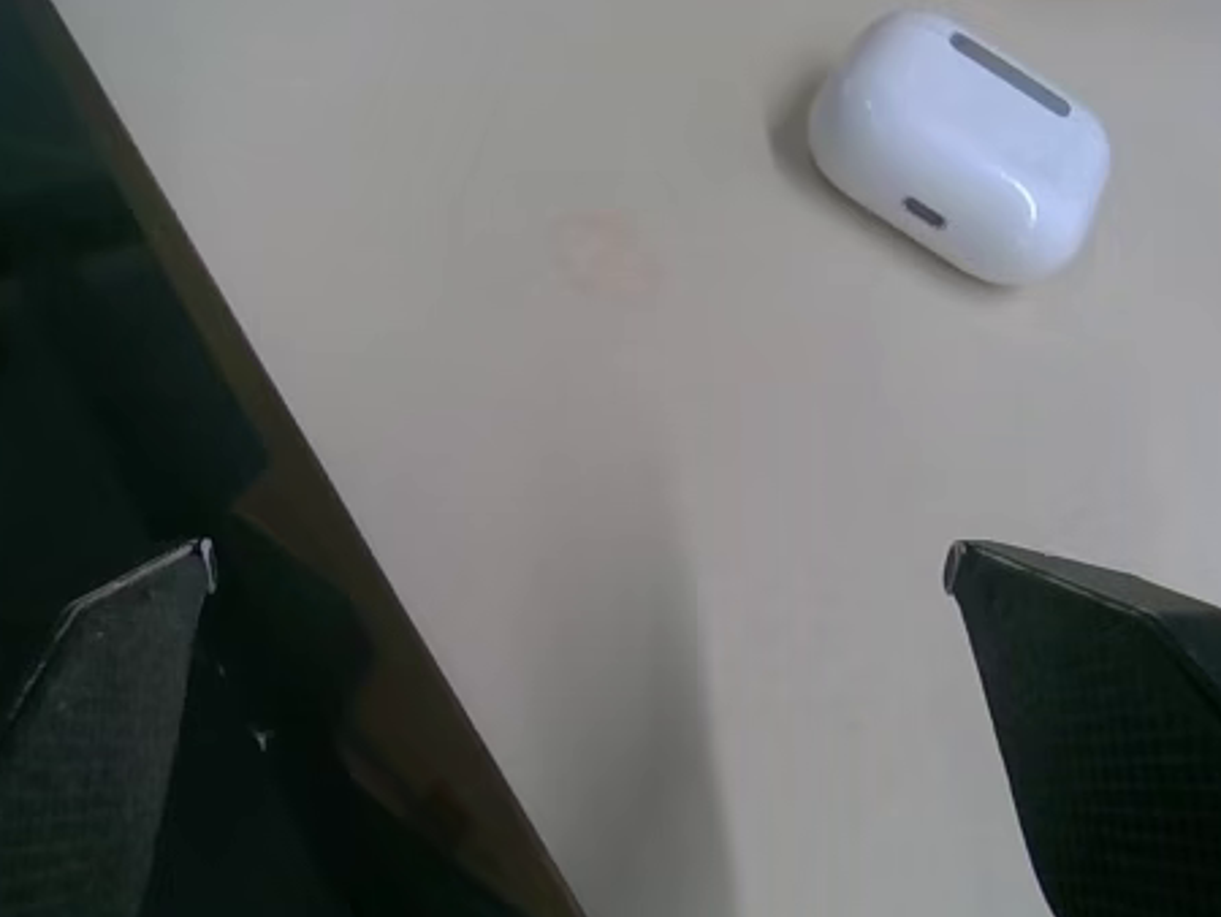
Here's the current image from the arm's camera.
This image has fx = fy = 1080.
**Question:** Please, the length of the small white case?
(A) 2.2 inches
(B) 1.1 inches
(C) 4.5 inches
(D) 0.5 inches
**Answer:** (A)

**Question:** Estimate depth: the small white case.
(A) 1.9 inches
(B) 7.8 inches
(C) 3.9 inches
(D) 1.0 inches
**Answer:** (B)

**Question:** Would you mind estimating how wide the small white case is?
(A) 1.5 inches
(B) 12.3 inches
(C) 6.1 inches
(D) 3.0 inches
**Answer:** (A)

